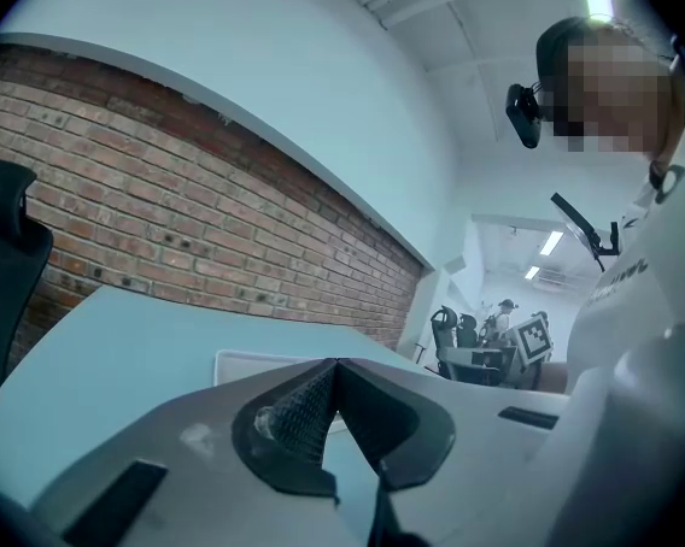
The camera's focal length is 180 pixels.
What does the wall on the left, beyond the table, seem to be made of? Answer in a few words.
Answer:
brick
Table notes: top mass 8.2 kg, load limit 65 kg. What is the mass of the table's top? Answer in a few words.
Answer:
8.2 kg
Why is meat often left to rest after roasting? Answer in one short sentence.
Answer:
Resting helps the meat keep its juices when it is cut.
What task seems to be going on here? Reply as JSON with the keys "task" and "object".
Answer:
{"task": "using a gripper over a table, perhaps to handle a tray", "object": "pale shallow tray"}
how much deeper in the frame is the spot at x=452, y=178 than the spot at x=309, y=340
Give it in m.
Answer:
Estimated 0.972 m.
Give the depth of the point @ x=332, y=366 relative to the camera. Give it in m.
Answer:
The point @ x=332, y=366 sits about 0.100 m away.
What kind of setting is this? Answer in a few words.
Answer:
an indoor workspace or office
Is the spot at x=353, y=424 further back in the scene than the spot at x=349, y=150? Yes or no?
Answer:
no
